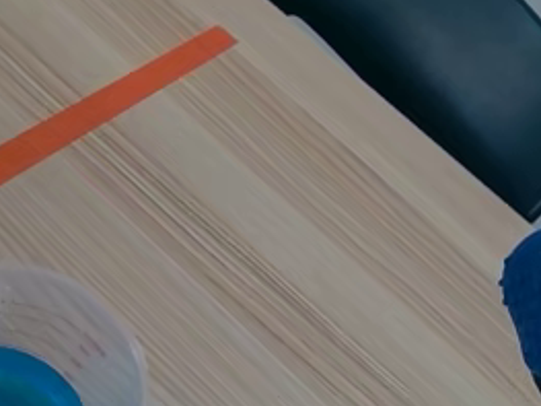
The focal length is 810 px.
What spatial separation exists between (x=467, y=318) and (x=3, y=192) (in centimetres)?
28.7

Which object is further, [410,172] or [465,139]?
[465,139]

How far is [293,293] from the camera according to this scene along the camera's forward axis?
45.6 centimetres

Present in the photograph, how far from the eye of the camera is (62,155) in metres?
0.443

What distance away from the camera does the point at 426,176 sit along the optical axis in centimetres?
57.1

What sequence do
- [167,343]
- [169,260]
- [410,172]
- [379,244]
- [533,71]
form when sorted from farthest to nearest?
[533,71] > [410,172] > [379,244] > [169,260] > [167,343]

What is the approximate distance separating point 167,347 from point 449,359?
0.578ft

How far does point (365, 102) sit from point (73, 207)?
0.822ft

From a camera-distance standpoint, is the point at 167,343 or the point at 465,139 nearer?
the point at 167,343

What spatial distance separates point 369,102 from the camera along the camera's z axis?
0.592 meters

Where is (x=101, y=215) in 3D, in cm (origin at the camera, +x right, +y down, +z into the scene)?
(-9.1, 0.7, 43.2)

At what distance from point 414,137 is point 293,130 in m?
0.105

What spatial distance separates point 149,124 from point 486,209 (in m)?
0.250

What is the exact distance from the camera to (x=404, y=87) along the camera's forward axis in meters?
0.640

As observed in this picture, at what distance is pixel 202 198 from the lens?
1.537 ft

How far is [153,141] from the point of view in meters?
0.479

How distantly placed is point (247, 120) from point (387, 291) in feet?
0.465

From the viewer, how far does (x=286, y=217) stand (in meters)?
0.489

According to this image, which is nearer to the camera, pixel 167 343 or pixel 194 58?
pixel 167 343

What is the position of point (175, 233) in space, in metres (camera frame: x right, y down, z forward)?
(-0.052, 0.017, 0.445)

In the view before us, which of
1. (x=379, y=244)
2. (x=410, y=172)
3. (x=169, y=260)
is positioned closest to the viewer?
(x=169, y=260)

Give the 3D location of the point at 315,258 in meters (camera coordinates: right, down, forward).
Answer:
(0.027, 0.033, 0.479)

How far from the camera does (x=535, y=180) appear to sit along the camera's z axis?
0.598 m
